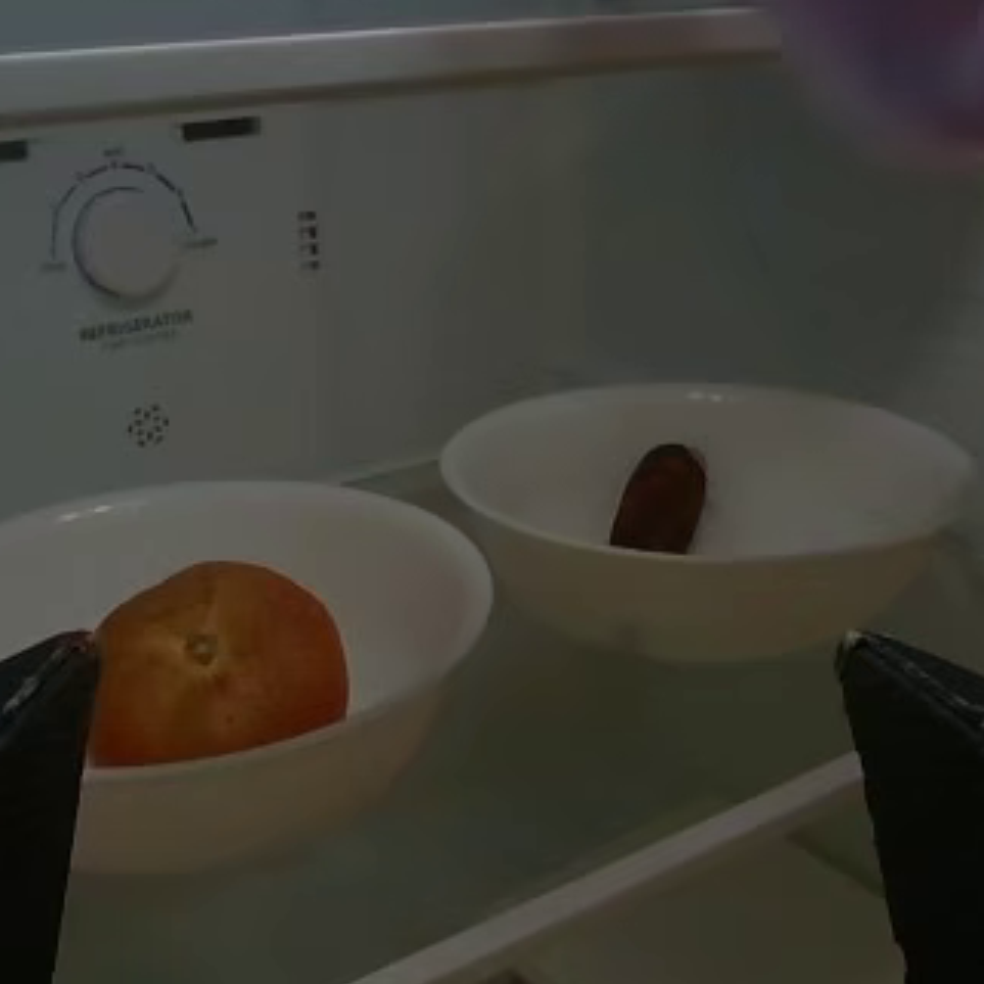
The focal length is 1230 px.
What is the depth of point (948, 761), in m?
0.086
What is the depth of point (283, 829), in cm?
27.9
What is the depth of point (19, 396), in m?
0.457
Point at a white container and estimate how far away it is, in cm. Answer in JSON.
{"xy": [835, 495], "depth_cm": 41.0}
